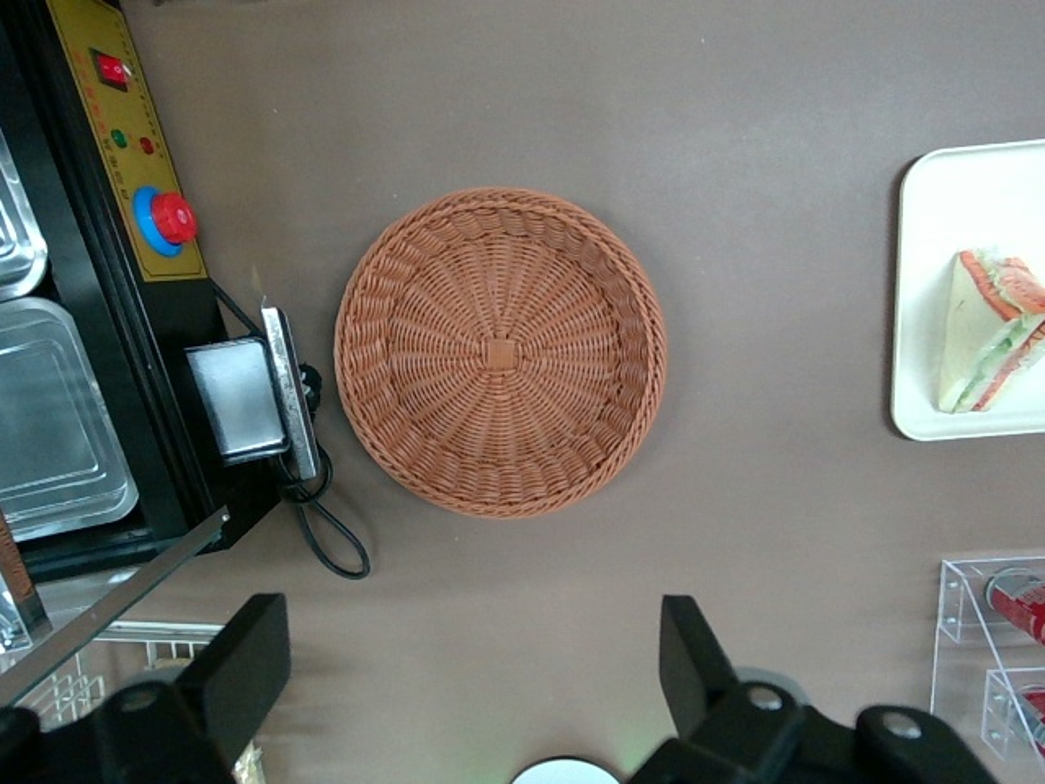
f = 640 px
Determine the physical width of the basket seen at column 502, row 351. Answer in m. Format: JSON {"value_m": 0.289}
Estimate, in the real 3D scene, the distance from the basket seen at column 502, row 351 to the tray seen at column 967, row 196. Answer in m. Format: JSON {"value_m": 0.437}
What's the distance from my viewpoint to the tray seen at column 967, row 196, in m? Format: JSON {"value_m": 0.559}
